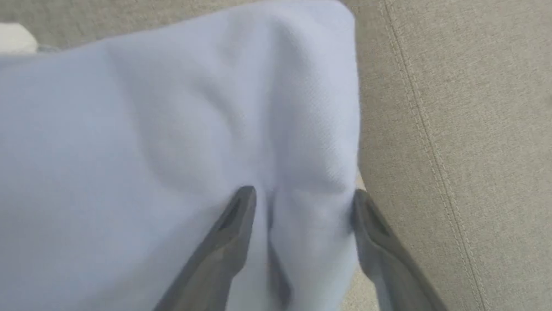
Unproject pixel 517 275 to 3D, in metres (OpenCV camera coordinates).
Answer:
(0.298, 0.147, 0.306)

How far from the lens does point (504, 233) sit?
0.977 feet

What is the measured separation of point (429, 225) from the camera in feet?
0.97

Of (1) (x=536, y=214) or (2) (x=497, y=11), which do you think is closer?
(2) (x=497, y=11)

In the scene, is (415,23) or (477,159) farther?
(477,159)

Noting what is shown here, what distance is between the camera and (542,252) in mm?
295

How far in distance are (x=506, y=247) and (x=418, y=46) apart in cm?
25.8

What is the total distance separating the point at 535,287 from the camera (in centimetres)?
30.5

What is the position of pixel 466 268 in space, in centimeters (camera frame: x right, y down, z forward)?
(23.2, 13.7, 31.0)

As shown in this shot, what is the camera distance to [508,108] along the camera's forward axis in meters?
0.26

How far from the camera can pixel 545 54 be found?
249 mm

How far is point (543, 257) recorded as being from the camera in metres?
0.30

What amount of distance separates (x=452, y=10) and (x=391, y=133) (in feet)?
0.41

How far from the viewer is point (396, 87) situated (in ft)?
0.87

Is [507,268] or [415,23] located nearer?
[415,23]

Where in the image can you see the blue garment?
(131, 137)

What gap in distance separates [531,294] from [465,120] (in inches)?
9.61

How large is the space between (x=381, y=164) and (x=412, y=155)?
34mm
